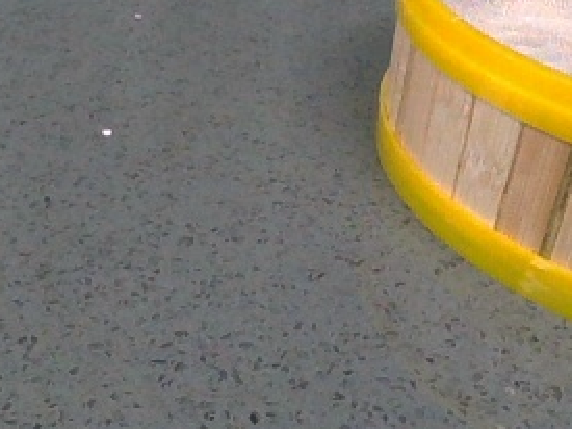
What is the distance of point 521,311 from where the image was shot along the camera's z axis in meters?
0.248

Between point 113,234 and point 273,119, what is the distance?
97 mm

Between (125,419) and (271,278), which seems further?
(271,278)

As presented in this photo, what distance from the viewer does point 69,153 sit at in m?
0.297

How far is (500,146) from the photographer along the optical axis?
9.52 inches

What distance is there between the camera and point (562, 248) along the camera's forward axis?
9.43 inches

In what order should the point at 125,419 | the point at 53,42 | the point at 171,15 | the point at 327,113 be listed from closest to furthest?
1. the point at 125,419
2. the point at 327,113
3. the point at 53,42
4. the point at 171,15

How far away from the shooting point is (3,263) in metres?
0.244

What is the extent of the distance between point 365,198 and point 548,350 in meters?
0.082

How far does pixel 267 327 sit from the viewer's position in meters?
0.232

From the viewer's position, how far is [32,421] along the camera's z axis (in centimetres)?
19.7

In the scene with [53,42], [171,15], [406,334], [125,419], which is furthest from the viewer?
[171,15]

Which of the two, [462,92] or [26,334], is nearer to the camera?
[26,334]

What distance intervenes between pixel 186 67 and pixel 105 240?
0.131 meters

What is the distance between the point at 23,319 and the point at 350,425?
92mm

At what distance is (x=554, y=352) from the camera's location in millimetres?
235

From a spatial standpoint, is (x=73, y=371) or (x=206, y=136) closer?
(x=73, y=371)

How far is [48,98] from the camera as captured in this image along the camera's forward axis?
33.0 cm

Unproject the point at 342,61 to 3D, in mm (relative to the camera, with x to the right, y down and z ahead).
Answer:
(25, -71, 383)

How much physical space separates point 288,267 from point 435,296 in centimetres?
4.4

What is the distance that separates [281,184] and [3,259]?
0.326 ft

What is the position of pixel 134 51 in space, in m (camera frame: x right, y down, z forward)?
(-0.070, -0.075, 0.375)

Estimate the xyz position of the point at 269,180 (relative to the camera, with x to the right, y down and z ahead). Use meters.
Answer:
(-0.006, -0.012, 0.294)
